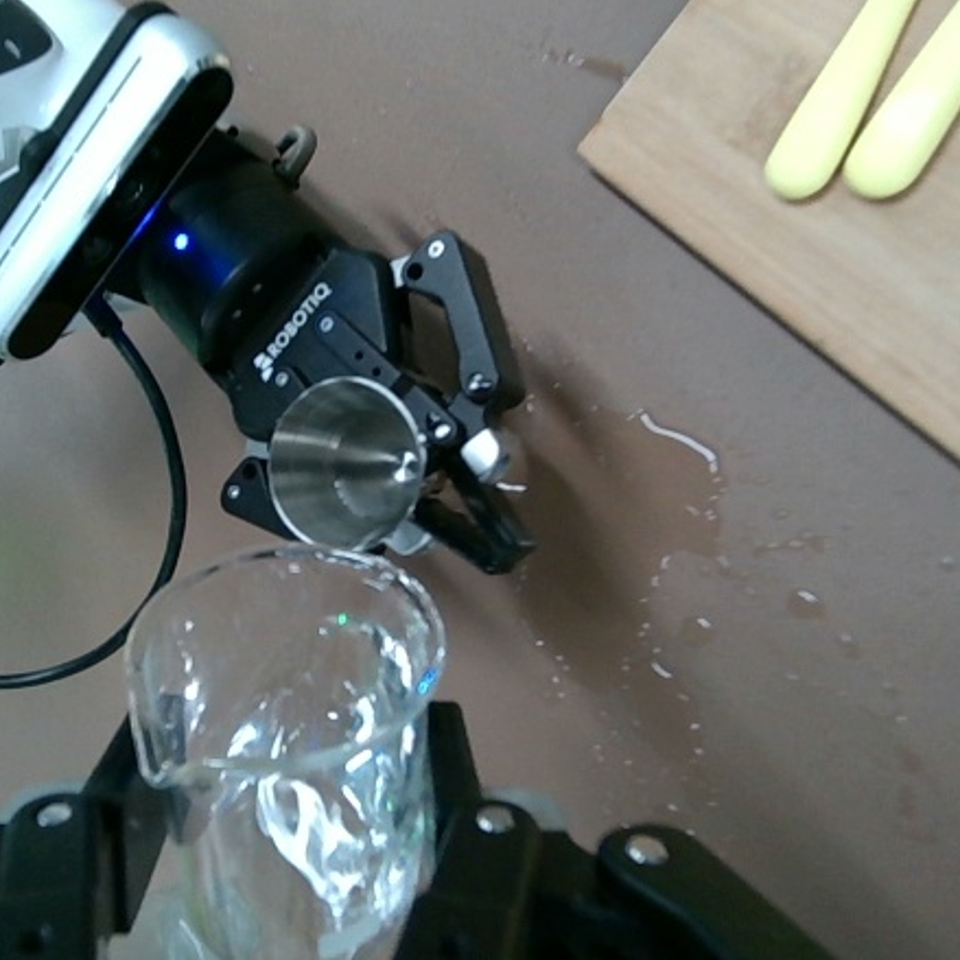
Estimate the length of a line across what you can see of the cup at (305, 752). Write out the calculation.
Actual size ≈ 4.6 cm
Opposite edges: (138, 752), (425, 752)
Apparent size = 425 - 138 = 287 px
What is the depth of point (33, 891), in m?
0.097
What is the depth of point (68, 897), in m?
0.094
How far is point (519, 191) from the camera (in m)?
0.383
